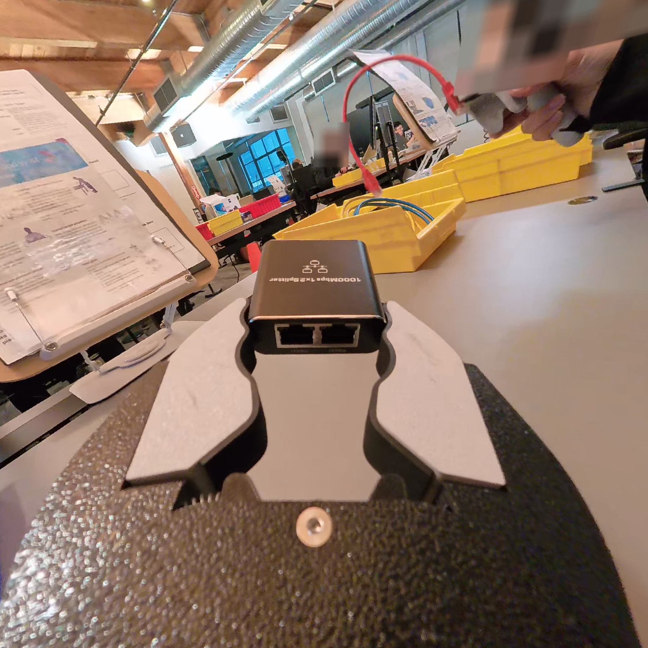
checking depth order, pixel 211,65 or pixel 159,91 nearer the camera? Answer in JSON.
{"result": "pixel 211,65"}
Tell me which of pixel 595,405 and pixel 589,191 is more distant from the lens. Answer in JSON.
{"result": "pixel 589,191"}
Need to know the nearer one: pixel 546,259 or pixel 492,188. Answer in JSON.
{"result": "pixel 546,259"}
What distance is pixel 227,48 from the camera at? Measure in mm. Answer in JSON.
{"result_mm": 3786}
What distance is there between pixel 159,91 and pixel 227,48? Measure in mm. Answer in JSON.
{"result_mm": 1676}
